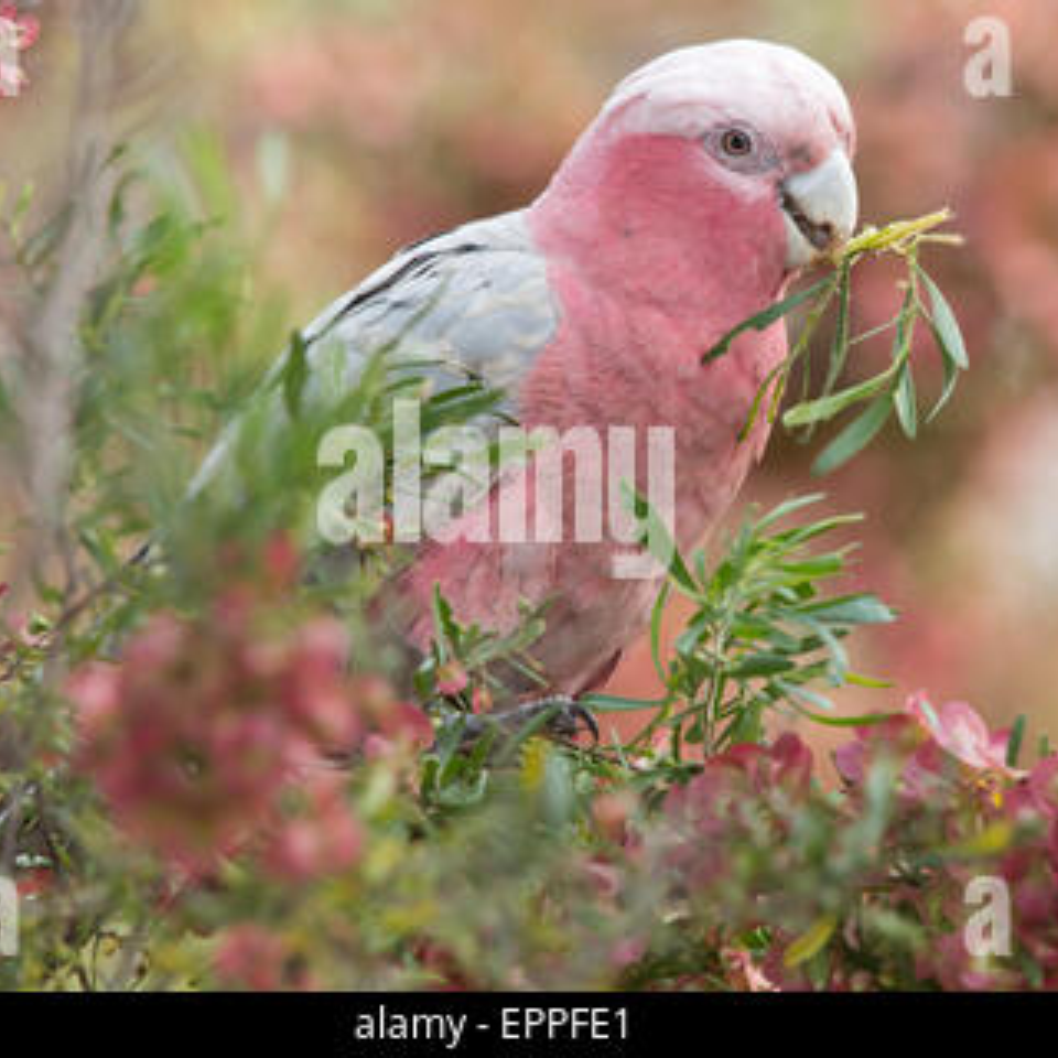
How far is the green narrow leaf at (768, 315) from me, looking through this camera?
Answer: The camera is 58.2 cm from the green narrow leaf at (768, 315).
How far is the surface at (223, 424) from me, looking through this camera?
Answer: The camera is 44.9 cm from the surface at (223, 424).
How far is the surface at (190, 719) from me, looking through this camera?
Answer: The camera is 42.0 cm from the surface at (190, 719).
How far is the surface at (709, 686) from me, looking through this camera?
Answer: The camera is 53.0 cm from the surface at (709, 686).
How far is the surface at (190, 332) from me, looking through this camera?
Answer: The camera is 44.5 cm from the surface at (190, 332).
